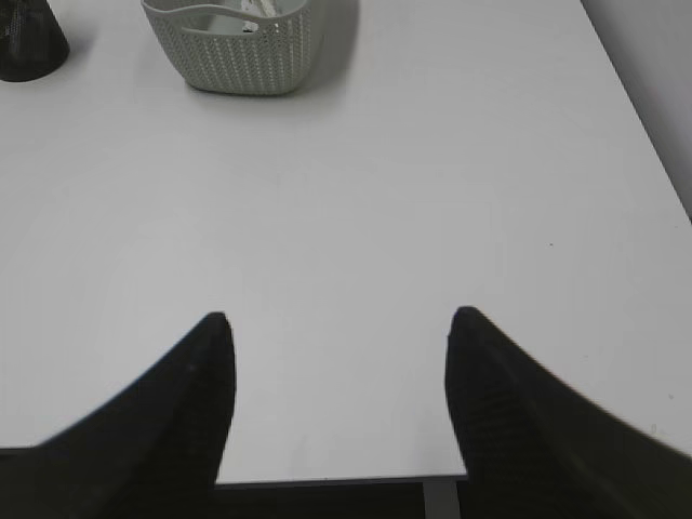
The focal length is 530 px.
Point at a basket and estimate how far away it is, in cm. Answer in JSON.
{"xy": [239, 49], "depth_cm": 44.3}
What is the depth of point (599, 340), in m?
0.352
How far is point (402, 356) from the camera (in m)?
0.348
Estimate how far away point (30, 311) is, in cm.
37.3
